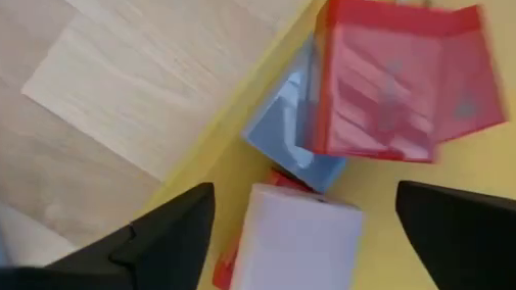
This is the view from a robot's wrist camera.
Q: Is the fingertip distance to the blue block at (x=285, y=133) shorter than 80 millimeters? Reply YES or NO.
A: YES
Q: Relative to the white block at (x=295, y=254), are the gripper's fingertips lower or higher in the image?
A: higher
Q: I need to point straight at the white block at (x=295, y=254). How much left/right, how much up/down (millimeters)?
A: left: 4; down: 21
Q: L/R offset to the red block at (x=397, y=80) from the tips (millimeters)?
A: right: 30
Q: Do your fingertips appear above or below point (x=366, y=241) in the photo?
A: above
